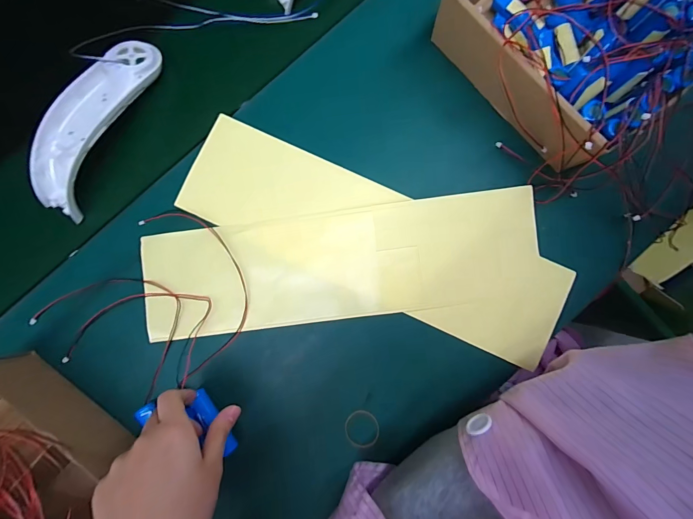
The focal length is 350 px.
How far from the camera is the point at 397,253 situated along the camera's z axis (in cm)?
35.6

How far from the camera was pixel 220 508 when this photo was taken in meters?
0.336

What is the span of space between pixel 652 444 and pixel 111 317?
1.471 feet

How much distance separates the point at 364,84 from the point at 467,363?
30.4 centimetres

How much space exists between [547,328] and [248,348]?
29.9 centimetres

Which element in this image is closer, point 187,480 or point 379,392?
point 187,480

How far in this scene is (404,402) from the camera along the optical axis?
1.099 ft

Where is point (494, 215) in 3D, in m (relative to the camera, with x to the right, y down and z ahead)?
(0.149, -0.044, 0.352)

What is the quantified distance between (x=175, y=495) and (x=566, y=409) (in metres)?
0.262

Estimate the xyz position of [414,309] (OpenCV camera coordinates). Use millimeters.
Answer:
(69, 50, 348)

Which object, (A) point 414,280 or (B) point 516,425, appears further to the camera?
(A) point 414,280

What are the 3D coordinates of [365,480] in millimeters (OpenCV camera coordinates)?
(17, 199, 313)

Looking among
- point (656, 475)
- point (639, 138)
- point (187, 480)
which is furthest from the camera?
point (639, 138)

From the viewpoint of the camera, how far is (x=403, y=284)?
13.88 inches

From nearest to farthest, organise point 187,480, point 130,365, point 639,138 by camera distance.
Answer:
1. point 187,480
2. point 639,138
3. point 130,365

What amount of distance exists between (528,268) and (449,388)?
0.469ft

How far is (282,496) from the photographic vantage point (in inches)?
13.73

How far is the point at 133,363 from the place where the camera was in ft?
1.155

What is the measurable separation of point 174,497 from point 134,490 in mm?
26

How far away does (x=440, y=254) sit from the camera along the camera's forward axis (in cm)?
35.2

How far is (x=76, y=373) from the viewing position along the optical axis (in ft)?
1.168

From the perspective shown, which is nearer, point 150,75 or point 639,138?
point 639,138

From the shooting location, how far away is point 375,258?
358mm
